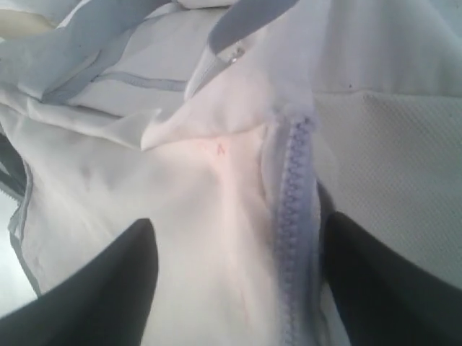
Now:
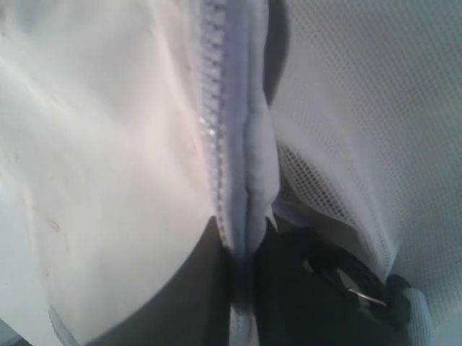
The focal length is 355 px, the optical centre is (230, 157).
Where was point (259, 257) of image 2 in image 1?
on the gripper
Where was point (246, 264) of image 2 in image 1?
on the gripper
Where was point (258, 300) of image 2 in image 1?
on the gripper
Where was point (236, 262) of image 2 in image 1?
on the gripper
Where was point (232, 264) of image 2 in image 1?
on the gripper
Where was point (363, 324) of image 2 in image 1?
on the gripper
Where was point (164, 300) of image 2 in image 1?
on the gripper
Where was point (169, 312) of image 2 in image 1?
on the gripper
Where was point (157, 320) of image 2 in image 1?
on the gripper
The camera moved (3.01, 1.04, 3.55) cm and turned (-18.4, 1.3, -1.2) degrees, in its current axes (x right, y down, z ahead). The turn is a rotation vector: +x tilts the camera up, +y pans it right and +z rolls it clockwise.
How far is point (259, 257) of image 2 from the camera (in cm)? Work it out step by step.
Same point in image 1: it moves with the camera, so can't triangulate
Depth by eye ≈ 9.0 cm
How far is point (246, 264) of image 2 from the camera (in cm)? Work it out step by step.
Same point in image 1: it moves with the camera, so can't triangulate
Depth by eye ≈ 9.2 cm
